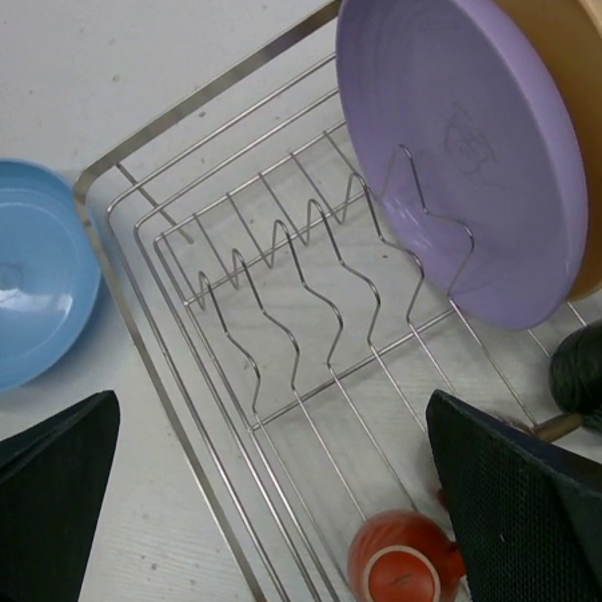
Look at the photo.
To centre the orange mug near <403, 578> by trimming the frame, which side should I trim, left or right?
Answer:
left
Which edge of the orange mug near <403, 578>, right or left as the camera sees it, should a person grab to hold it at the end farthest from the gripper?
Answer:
right
